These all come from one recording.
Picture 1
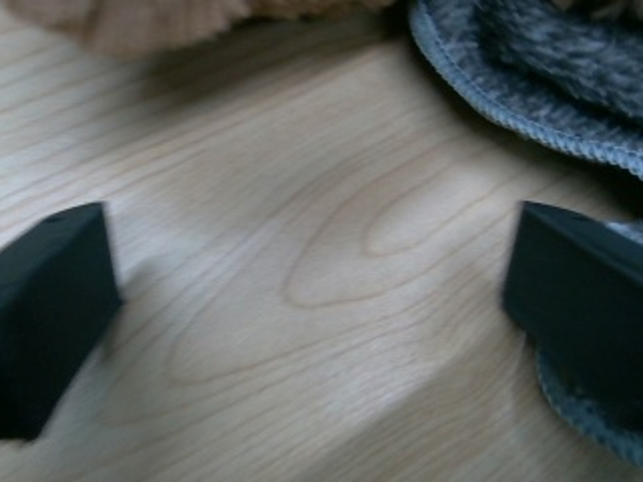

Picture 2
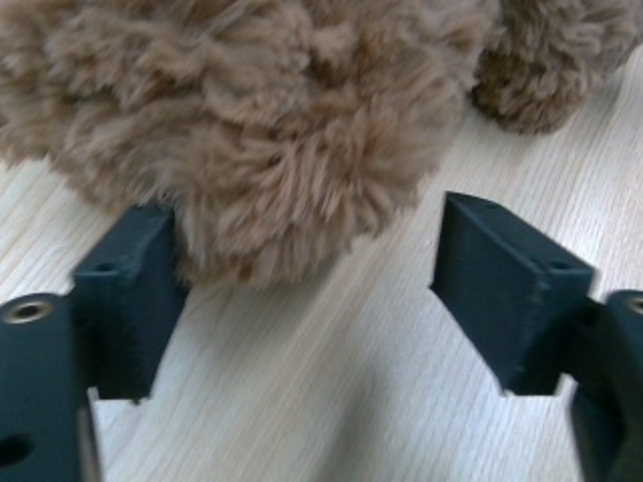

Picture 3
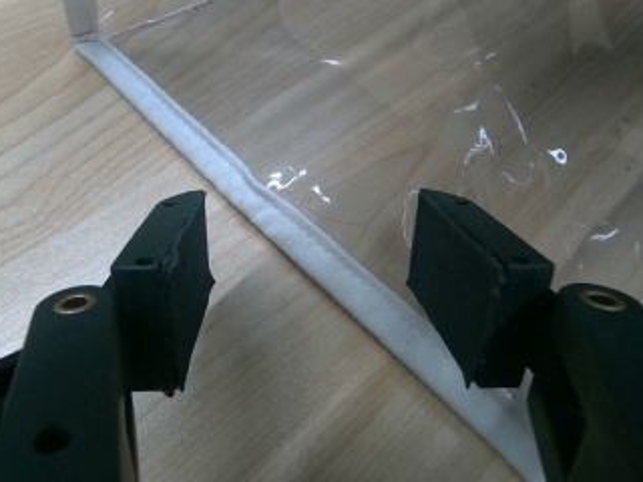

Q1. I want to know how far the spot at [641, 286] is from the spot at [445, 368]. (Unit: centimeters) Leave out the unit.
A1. 6.4

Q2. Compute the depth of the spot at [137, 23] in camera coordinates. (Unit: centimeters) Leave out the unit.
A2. 16.4

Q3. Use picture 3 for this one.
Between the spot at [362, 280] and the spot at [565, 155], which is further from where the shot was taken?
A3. spot at [565, 155]

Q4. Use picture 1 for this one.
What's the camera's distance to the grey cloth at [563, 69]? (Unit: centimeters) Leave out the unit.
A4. 10.9

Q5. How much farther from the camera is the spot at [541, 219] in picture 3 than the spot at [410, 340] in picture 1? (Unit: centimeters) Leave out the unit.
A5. 3.7

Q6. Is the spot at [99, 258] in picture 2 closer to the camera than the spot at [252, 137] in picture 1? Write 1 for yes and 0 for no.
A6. 1

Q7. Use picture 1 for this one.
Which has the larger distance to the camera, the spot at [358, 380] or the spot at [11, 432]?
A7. spot at [358, 380]

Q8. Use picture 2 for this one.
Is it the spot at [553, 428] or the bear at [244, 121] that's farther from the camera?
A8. spot at [553, 428]

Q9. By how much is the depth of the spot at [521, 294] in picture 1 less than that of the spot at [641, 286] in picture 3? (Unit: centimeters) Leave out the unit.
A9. 4.3

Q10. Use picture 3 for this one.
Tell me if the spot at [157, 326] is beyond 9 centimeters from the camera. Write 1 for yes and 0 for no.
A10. 0

